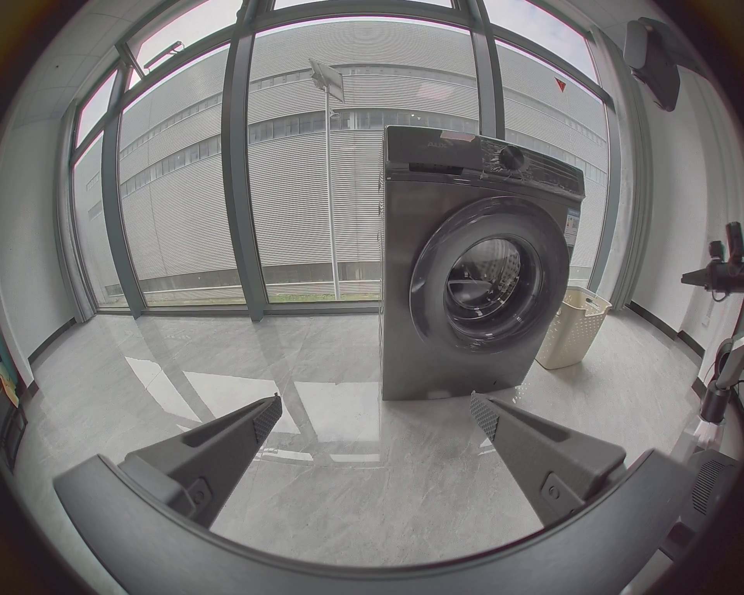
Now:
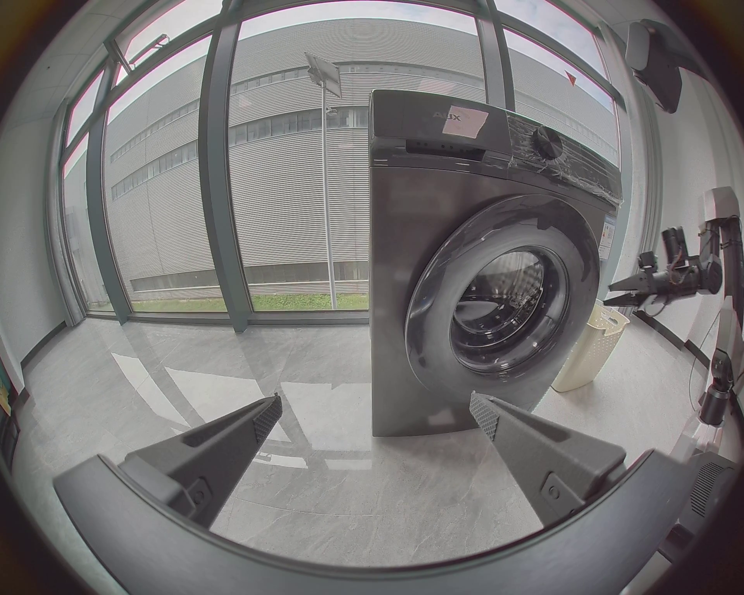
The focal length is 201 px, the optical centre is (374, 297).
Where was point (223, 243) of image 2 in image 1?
[244, 239]
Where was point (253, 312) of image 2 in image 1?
[268, 303]
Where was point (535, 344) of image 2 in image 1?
[518, 318]
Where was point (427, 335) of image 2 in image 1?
[426, 299]
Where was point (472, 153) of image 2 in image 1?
[455, 170]
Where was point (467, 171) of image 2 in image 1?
[451, 183]
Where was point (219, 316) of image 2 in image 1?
[236, 308]
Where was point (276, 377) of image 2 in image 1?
[293, 357]
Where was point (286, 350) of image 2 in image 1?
[301, 335]
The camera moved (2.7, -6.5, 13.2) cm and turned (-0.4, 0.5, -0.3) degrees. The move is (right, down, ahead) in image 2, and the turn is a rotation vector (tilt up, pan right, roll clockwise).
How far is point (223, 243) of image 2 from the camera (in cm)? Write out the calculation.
Same point in image 1: (244, 239)
Lens distortion: too large to triangulate
Depth: about 89.8 cm
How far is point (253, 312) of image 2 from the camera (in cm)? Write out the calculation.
Same point in image 1: (268, 303)
Lens distortion: too large to triangulate
Depth: about 119.3 cm
